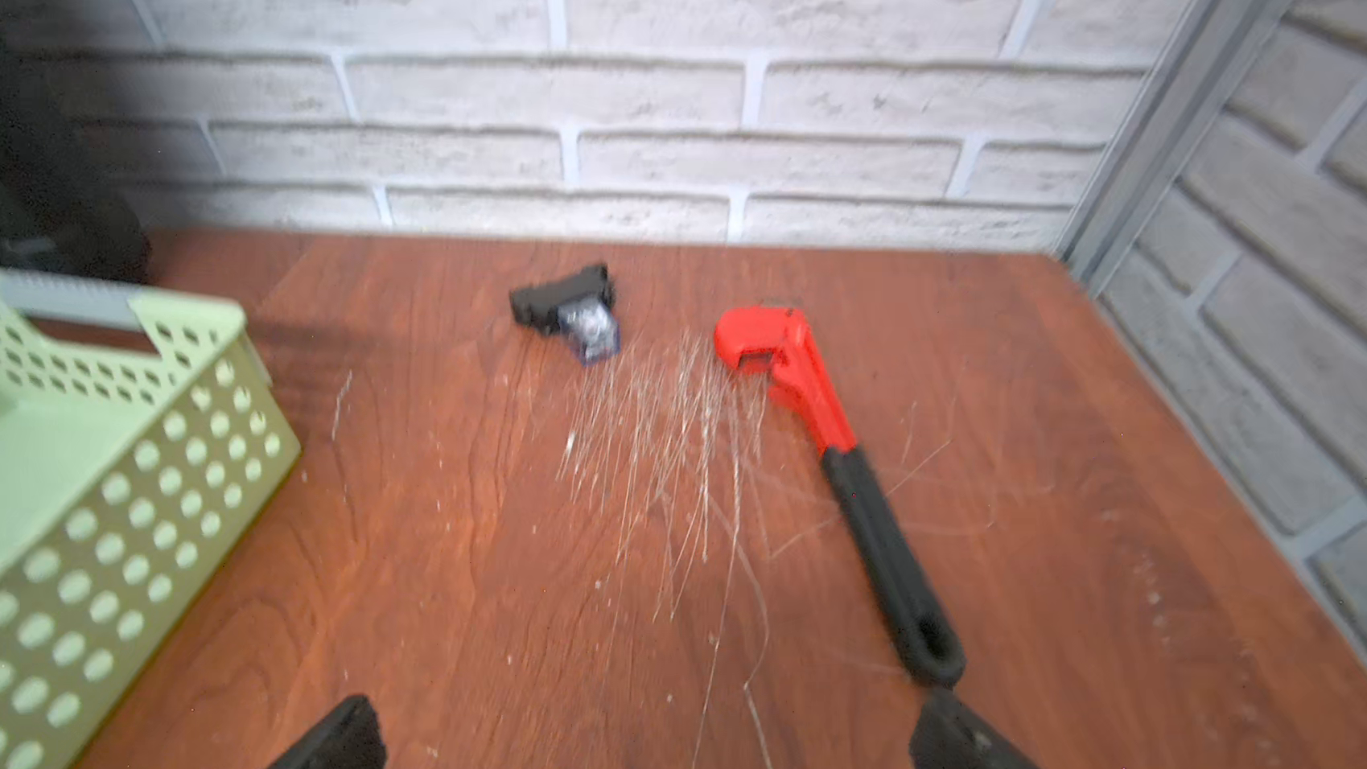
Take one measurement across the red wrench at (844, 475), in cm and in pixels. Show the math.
Physical size ≈ 21.3 cm
Opposite edges: (745, 308), (962, 672)
Size in pixels = √((962 - 745)² + (672 - 308)²) = 424 px
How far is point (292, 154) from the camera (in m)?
0.46
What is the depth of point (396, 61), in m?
0.41
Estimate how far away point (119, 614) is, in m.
0.21
